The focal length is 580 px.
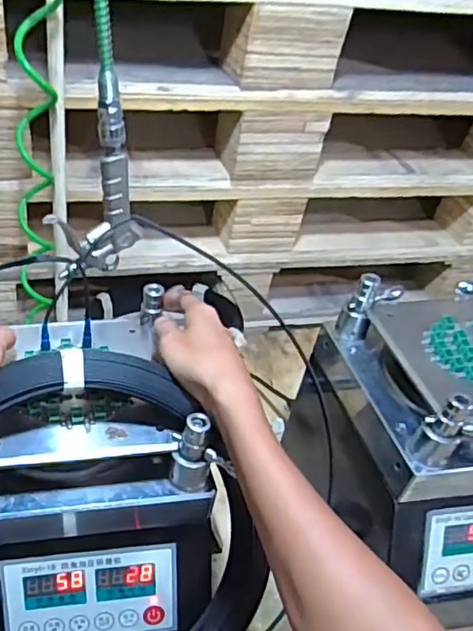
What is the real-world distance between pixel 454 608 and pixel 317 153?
0.684 m

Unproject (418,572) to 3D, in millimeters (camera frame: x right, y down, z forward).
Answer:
(174, 250, 548)

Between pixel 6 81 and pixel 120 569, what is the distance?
657 millimetres

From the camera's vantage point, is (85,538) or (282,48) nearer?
(85,538)

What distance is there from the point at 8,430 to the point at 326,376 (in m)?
0.362

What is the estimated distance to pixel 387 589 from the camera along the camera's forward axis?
0.313 meters

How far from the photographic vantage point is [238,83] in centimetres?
92.9

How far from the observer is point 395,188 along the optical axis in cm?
111.1

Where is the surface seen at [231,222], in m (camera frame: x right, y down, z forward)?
(-0.019, -0.134, 1.043)

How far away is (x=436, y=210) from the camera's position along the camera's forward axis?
1293mm

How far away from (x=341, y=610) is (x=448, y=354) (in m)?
0.338

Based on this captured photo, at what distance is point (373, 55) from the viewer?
1.212 metres

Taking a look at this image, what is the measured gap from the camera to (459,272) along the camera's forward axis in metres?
1.259

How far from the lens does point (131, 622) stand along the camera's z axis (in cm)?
45.6

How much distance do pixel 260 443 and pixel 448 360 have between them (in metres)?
0.270

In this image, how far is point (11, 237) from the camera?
909 mm

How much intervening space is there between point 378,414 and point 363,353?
85 mm

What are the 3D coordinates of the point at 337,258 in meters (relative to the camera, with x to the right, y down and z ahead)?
(0.167, -0.079, 1.147)

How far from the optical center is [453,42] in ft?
3.881
